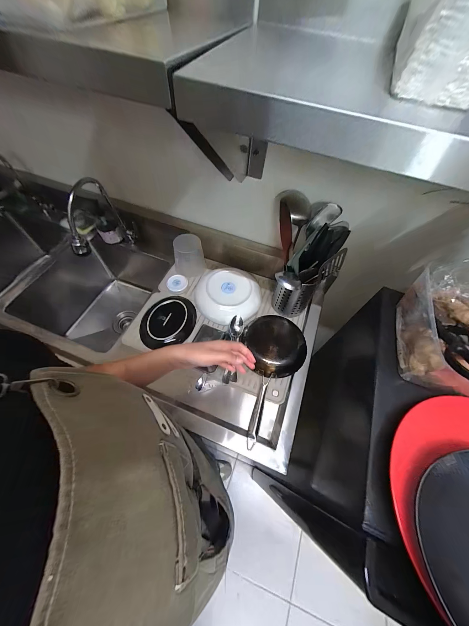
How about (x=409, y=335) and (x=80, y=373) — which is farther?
(x=409, y=335)

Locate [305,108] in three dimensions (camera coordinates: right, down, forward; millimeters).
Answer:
(70, -201, 217)

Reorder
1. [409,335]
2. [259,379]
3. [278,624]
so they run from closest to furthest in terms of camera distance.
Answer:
1. [409,335]
2. [259,379]
3. [278,624]

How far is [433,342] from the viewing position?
31.8 cm

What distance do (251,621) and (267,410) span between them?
107.9 cm

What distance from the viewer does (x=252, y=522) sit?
1115 millimetres

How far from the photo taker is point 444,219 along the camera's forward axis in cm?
50.3

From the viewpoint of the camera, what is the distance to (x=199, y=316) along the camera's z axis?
2.393 feet

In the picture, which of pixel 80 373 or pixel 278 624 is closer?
pixel 80 373

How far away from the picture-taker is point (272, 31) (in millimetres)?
364

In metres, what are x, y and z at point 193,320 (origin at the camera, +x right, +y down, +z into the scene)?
(-0.150, 0.028, 0.809)

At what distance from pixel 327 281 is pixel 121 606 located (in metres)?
0.77

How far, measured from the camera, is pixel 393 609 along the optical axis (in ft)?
0.75

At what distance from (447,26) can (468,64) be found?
0.119 feet

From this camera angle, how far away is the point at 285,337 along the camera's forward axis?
663 millimetres

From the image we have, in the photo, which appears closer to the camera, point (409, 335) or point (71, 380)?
point (71, 380)

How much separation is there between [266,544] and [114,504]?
1.34 metres

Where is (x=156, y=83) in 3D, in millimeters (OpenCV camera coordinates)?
(-88, -259, 249)

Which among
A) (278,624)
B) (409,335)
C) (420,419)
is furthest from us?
(278,624)

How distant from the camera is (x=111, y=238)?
0.87 metres

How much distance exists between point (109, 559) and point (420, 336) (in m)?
0.45

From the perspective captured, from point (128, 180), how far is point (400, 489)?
0.98 m

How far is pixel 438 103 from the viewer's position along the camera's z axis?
22.3 centimetres
